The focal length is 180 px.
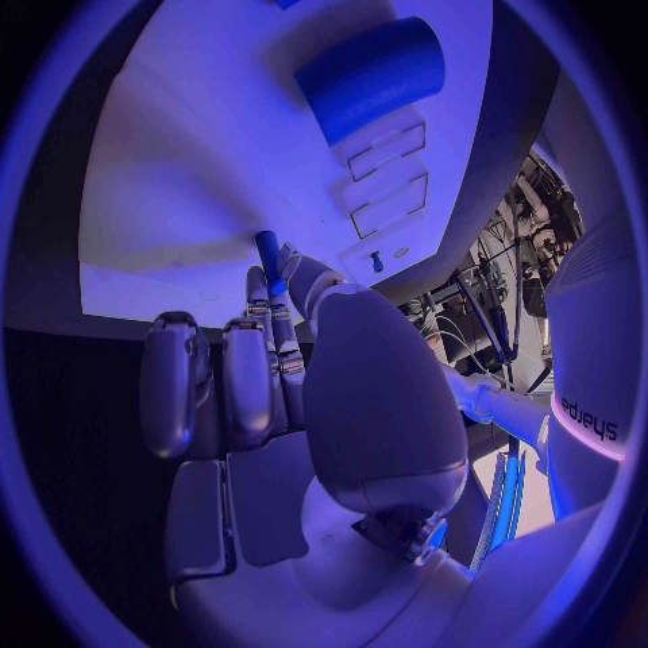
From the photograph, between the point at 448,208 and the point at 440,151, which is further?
the point at 448,208

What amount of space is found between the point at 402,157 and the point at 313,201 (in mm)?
73

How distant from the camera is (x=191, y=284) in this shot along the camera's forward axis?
0.526ft

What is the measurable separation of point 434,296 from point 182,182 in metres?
1.476

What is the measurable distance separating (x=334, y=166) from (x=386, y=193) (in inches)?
1.73

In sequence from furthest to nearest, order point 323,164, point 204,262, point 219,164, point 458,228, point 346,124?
1. point 458,228
2. point 204,262
3. point 323,164
4. point 219,164
5. point 346,124

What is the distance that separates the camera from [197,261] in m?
0.138

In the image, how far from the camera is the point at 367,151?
0.303 ft

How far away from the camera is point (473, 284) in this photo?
1.158m

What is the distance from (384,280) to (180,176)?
352mm

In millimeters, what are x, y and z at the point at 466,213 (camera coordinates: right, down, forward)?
(229, -137, 209)

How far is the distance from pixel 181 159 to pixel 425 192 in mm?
174

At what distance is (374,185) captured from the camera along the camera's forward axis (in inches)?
4.52

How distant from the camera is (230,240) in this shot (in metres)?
0.136

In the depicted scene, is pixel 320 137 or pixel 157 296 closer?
pixel 320 137

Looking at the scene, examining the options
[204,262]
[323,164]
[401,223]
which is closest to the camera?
[323,164]

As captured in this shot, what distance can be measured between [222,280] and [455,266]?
0.596 metres

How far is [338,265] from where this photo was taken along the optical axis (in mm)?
232

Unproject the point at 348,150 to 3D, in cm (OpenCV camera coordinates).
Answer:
(1.9, -8.8, 9.5)

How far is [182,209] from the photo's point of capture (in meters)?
0.092

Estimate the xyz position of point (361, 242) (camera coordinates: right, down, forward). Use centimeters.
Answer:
(4.9, -7.5, 20.0)

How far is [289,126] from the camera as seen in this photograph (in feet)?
0.253

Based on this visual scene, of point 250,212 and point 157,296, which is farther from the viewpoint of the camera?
point 157,296
